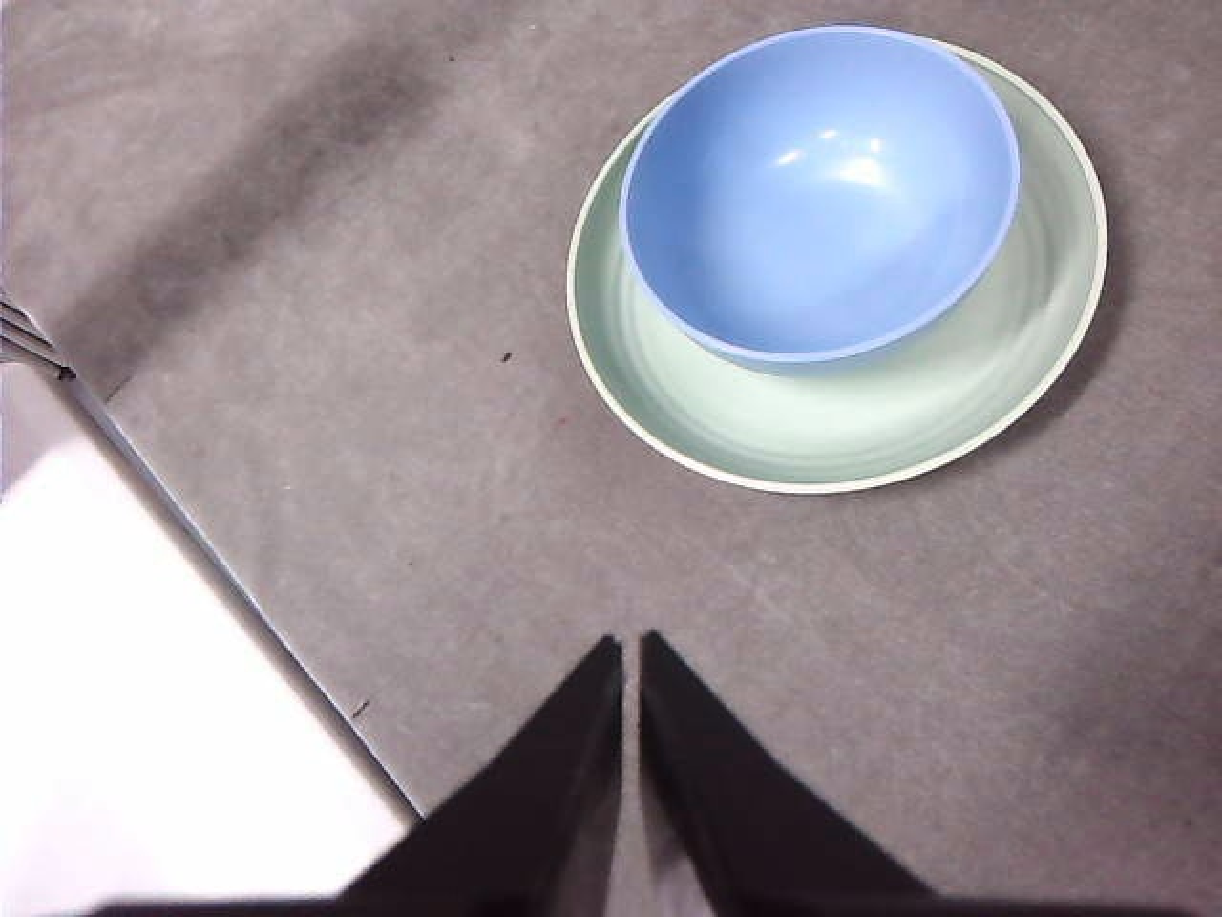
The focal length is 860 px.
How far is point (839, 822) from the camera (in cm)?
7.6
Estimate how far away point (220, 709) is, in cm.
35.9
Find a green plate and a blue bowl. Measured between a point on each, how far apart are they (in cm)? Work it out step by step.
Green plate: at (888, 415), depth ≈ 32.0 cm
Blue bowl: at (821, 191), depth ≈ 35.4 cm
Difference in the image plane ≈ 9.5 cm
Depth difference = 35.4 - 32.0 = 3.4 cm
Total distance = √(difference in the image plane² + depth difference²) = √(9.5² + 3.4²) = 10.1 cm
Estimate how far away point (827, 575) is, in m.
0.313
